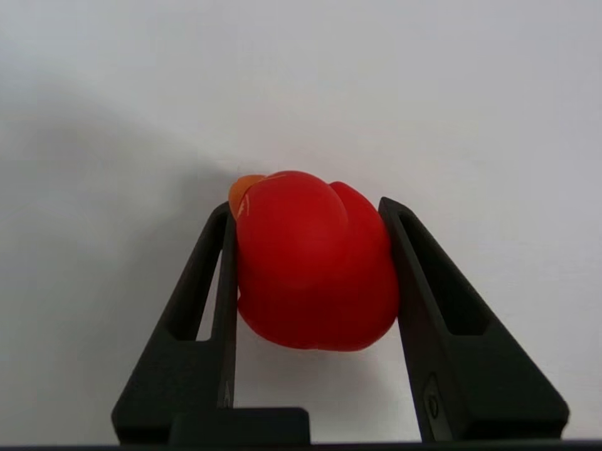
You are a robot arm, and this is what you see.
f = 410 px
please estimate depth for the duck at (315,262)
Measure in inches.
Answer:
About 4 in from the camera.
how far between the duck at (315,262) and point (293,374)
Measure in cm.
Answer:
Estimated: 6 cm.
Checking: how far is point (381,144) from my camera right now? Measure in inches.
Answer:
Somewhere near 6 in.
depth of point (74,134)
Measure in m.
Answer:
Depth: 0.15 m.
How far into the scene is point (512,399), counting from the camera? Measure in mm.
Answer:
Close to 63 mm.
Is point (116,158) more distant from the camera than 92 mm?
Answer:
yep
